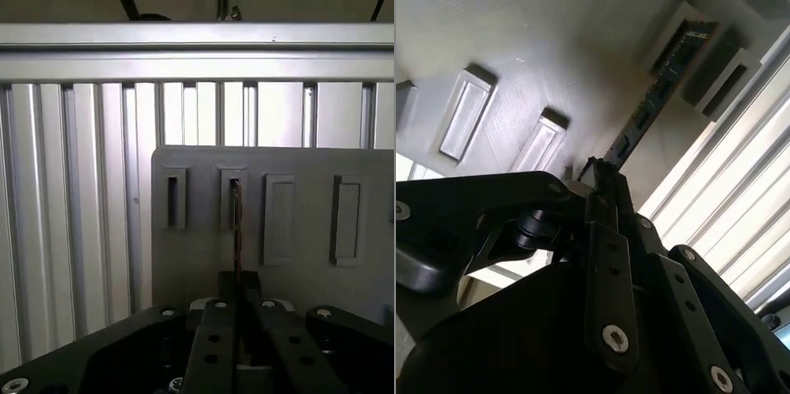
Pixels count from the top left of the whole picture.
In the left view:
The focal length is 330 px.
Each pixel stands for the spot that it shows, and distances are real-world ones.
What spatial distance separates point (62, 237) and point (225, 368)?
178mm

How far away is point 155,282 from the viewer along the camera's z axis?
216mm

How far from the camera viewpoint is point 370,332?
0.10 metres

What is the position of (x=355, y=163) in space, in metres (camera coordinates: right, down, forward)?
(0.102, -0.021, 0.203)

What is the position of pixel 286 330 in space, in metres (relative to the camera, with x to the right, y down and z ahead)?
(0.026, 0.039, 0.094)

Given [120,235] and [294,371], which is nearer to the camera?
[294,371]

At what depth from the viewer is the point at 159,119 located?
0.704 feet

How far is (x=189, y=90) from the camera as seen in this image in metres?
0.21

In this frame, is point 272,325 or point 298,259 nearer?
point 272,325

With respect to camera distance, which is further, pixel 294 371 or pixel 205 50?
pixel 205 50

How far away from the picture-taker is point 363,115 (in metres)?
0.21

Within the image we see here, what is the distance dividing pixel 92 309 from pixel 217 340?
16.2cm

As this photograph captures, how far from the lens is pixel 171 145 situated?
0.21 metres

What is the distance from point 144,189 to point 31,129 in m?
0.08

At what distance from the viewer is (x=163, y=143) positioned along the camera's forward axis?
216 mm

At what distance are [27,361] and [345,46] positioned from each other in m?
0.31

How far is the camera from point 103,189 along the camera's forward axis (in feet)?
0.72
